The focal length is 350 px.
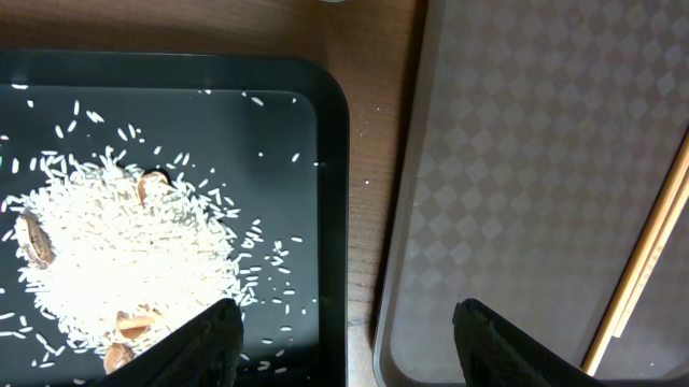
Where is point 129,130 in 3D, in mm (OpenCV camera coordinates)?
(-108, -32, 172)

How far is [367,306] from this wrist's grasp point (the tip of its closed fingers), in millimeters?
129

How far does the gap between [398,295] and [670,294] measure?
214mm

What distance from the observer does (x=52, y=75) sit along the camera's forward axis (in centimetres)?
15.6

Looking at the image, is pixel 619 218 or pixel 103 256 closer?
pixel 103 256

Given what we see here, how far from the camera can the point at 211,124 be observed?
7.05 inches

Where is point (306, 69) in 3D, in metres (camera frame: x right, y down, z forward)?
(-0.018, -0.054, 0.152)

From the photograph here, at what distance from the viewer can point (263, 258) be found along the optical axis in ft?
0.646

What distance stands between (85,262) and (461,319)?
0.603 feet

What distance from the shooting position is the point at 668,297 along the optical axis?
0.853 ft

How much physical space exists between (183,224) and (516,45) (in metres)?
0.212

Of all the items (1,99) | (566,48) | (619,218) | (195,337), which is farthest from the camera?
(619,218)

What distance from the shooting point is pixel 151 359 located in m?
0.062

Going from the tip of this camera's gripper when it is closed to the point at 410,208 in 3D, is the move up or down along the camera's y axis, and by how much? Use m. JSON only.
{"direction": "up", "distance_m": 0.025}

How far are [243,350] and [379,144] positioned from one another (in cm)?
14.5

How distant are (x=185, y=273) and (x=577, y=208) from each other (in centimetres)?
24.6

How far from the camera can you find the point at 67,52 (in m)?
0.135

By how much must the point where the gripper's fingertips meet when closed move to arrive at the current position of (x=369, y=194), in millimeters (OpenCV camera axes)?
(14, -34, 110)

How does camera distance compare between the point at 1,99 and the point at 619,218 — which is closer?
the point at 1,99

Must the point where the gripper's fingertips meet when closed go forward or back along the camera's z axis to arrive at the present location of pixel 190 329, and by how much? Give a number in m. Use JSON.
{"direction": "back", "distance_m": 0.021}

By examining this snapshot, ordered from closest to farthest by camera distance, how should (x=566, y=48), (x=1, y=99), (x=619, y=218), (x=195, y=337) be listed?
(x=195, y=337) < (x=1, y=99) < (x=566, y=48) < (x=619, y=218)

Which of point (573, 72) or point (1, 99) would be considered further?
point (573, 72)

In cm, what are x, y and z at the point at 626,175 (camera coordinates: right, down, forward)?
(18.7, -1.2, 23.3)

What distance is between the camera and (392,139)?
20.2 centimetres

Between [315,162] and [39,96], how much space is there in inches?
5.28

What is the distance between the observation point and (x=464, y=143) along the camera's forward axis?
207mm

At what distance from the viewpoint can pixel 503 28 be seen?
0.199m
